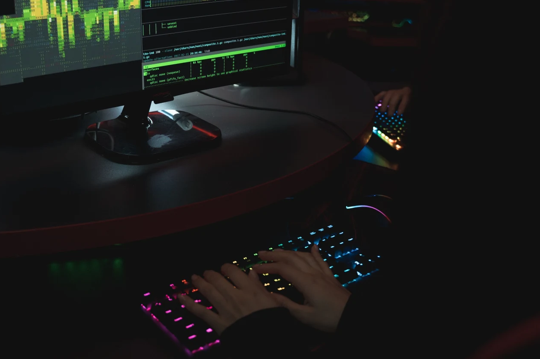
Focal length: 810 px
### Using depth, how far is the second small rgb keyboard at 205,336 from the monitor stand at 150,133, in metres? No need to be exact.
0.38 m

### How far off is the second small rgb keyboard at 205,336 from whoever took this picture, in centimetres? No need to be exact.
110 cm

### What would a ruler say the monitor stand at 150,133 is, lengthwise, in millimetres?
220 mm

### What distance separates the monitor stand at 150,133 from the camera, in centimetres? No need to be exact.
135 cm

